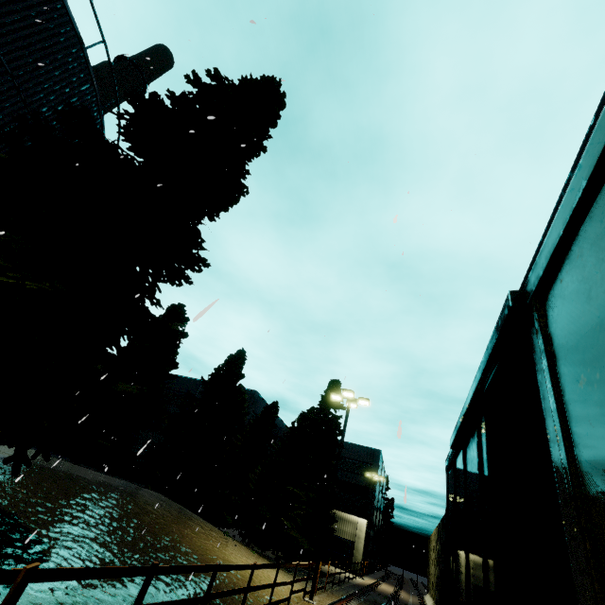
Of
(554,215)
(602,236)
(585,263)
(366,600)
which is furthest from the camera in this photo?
(366,600)

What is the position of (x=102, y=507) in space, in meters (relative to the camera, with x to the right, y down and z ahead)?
(-7.69, 7.87, 11.63)

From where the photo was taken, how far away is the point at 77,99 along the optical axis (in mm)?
11250

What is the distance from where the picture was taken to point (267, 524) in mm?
22062

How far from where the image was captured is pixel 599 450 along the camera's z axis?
5.20ft

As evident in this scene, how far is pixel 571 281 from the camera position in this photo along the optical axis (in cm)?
202

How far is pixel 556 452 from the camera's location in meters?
2.05

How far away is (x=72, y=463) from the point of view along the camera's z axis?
798 inches

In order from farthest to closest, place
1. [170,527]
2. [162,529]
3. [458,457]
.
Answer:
[170,527]
[162,529]
[458,457]

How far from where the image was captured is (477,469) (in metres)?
4.12

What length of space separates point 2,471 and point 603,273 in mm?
15318

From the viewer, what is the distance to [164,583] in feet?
25.8

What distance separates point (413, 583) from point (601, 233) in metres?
70.6

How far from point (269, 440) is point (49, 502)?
23001 mm

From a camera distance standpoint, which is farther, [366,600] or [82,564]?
[366,600]

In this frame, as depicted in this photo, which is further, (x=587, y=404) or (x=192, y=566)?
(x=192, y=566)

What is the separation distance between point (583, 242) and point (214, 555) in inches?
664

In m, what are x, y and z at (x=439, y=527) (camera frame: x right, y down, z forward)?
(5.09, 8.40, 11.27)

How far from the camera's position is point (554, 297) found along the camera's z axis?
226 cm

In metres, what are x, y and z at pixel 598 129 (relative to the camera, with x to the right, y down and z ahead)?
(1.65, -0.96, 1.68)

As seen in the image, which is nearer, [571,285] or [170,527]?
[571,285]

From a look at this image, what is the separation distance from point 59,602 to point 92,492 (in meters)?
9.58

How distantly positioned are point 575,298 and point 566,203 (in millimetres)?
630
